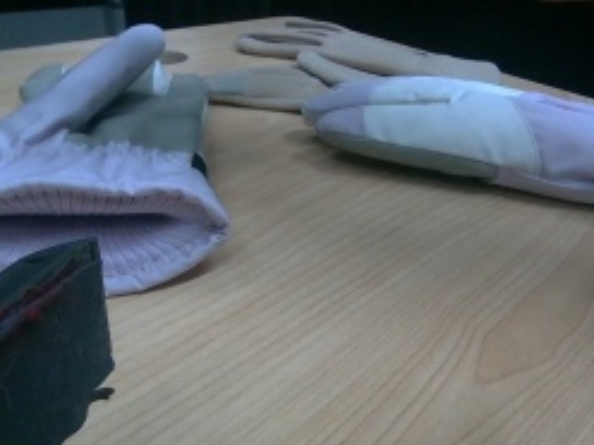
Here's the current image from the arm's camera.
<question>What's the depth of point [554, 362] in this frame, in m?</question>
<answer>0.178 m</answer>
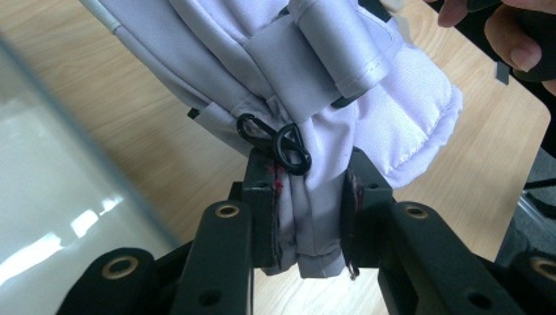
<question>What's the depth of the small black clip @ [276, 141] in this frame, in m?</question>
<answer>0.088 m</answer>
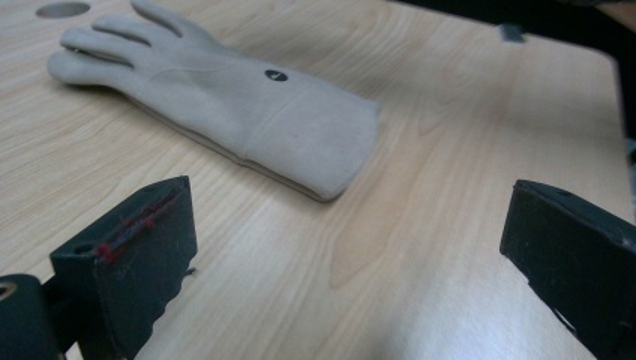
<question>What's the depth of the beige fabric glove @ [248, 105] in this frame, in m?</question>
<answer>0.200 m</answer>
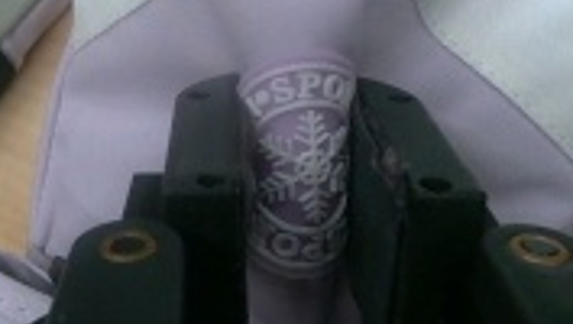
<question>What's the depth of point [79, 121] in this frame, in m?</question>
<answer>0.134 m</answer>
